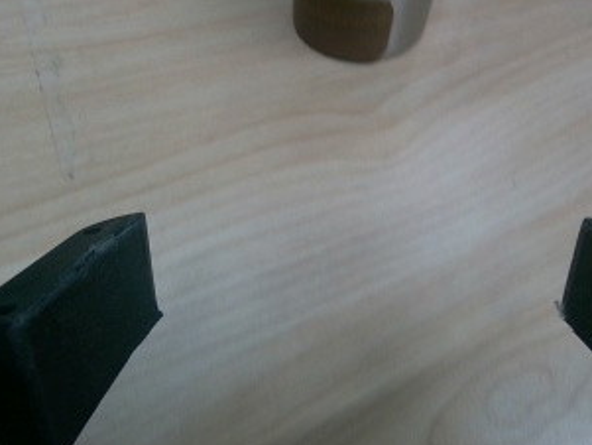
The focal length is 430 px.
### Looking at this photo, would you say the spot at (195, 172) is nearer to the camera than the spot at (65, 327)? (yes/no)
No

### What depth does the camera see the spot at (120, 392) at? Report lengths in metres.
0.125 m

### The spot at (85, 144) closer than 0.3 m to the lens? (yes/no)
Yes

